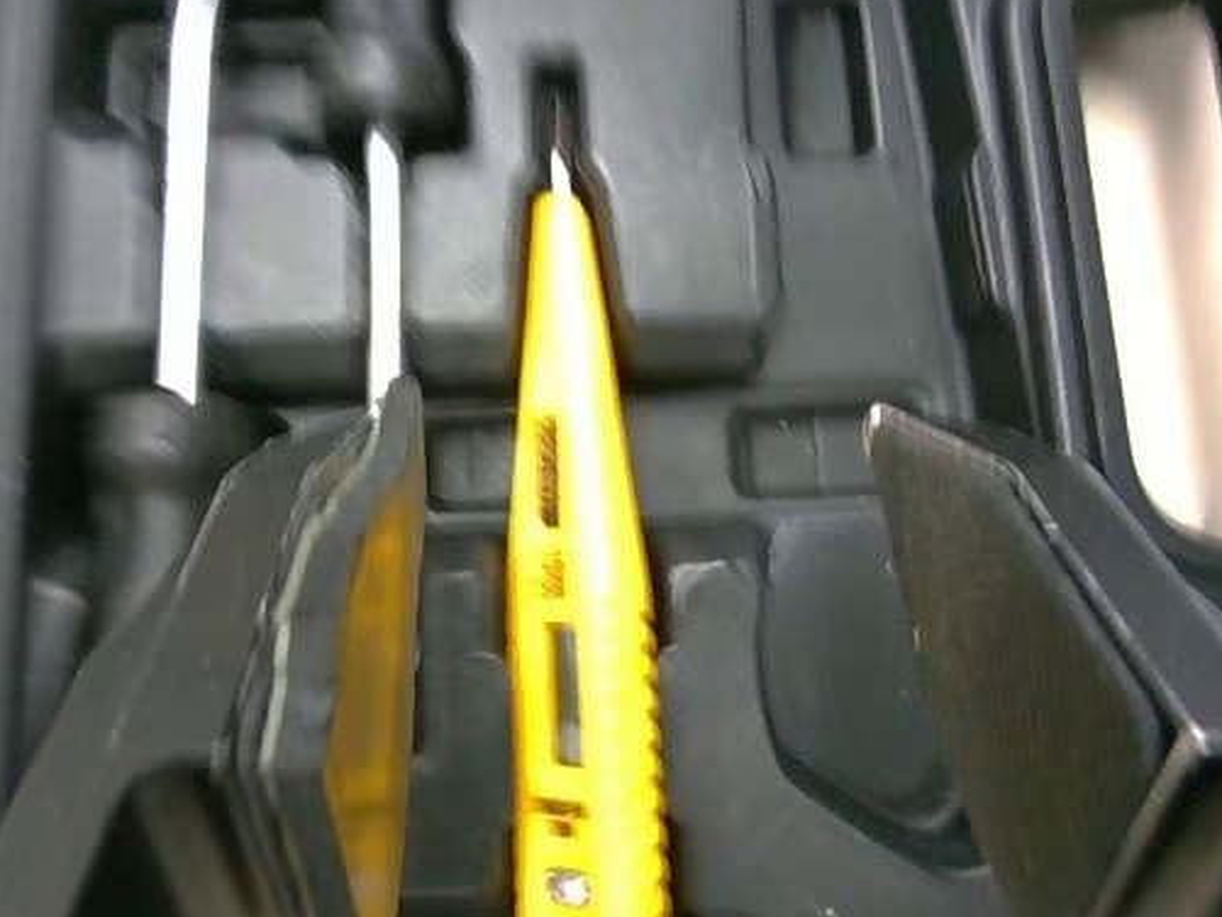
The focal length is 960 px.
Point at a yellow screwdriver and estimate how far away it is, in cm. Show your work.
Location: (574, 567)
Endpoints: (505, 578), (647, 574)
Size in the image = sqrt((647 - 505)**2 + (578 - 574)**2) = 142 px
True size ~ 1.7 cm
Distance from the camera = focal length * true size / size in the image = 960 * 1.7 / 142 = 11.5 cm
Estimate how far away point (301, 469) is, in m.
0.076
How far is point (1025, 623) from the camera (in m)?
0.070
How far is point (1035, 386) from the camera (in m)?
0.118
